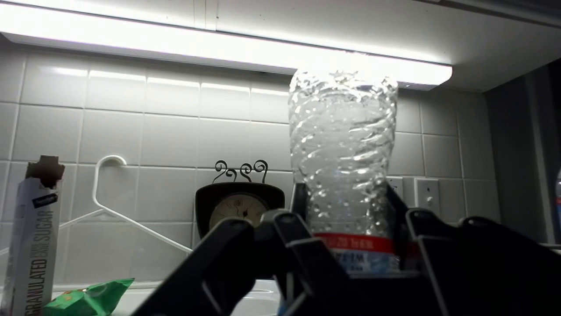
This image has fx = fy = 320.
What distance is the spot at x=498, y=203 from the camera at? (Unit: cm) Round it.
93 centimeters
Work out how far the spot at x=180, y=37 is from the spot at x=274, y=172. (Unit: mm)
347 millimeters
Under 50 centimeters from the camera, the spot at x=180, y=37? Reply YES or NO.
NO
